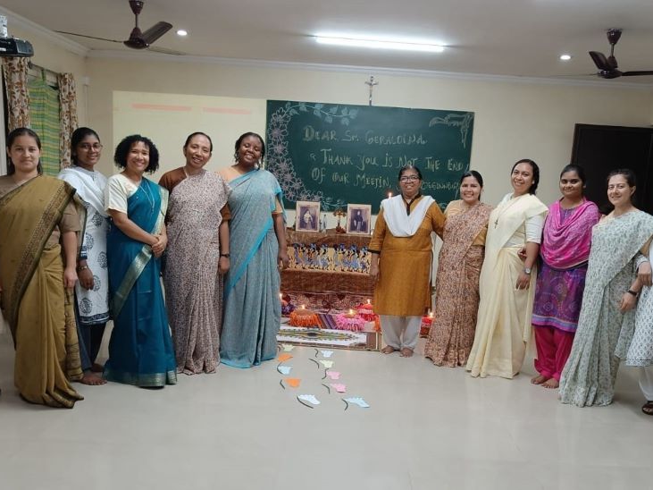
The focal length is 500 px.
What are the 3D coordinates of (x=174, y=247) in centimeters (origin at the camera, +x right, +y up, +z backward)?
(-92, -1, -307)

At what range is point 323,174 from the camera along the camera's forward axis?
6159 millimetres

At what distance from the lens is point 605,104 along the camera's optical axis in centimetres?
602

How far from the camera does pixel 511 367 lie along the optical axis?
11.0ft

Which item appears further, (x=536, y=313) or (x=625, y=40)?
(x=625, y=40)

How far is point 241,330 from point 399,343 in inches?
48.5

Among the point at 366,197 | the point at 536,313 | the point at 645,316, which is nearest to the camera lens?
the point at 645,316

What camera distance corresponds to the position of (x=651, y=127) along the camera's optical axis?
6.08 meters

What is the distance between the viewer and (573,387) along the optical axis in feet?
9.81

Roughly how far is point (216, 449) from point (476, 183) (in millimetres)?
2316

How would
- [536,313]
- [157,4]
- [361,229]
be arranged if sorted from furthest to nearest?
[361,229] → [157,4] → [536,313]

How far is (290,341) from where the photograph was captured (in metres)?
3.90

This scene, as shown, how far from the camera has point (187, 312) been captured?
311 cm

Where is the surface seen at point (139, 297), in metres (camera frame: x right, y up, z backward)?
(-1.06, -0.30, -2.88)

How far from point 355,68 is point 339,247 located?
96.0 inches

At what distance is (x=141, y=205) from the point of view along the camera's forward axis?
2855 millimetres

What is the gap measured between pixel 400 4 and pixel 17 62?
3407mm

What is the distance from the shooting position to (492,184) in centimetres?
618

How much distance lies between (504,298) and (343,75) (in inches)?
147

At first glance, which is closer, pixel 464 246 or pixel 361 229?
pixel 464 246

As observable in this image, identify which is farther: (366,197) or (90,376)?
(366,197)

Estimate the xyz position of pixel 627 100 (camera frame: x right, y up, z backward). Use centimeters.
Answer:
(368, 176, -601)

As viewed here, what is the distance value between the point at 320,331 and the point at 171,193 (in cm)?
177
